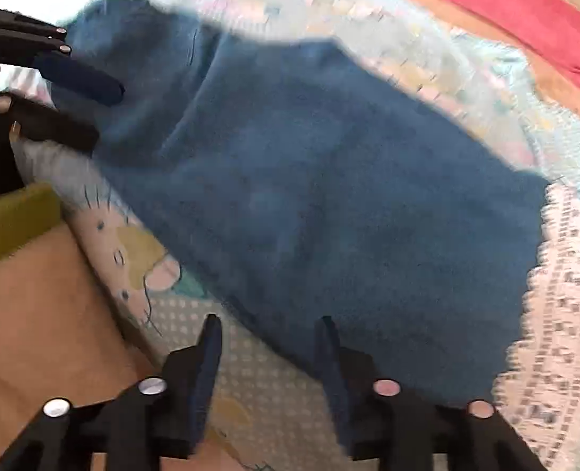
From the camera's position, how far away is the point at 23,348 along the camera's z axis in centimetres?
12.2

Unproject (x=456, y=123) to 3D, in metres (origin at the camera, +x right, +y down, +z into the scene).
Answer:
(0.133, -0.089, 0.225)

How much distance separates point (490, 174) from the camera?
0.653ft

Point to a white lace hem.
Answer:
(563, 320)

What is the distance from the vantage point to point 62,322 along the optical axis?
14.9cm

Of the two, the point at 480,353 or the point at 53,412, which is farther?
the point at 480,353

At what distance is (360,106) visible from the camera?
0.709 ft

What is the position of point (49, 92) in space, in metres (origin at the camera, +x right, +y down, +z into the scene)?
(-0.208, -0.129, 0.208)

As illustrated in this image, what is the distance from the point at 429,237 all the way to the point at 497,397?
0.09 metres

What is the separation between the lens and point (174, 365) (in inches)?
3.34

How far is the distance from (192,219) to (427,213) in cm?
12.7

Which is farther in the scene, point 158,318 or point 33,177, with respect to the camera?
point 33,177

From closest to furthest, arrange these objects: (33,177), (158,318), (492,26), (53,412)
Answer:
(53,412)
(158,318)
(33,177)
(492,26)

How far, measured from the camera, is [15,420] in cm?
9.7

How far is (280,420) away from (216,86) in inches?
8.48

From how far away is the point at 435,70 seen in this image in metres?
0.29

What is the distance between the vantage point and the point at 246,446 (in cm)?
14.6

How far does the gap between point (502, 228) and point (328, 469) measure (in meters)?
0.17
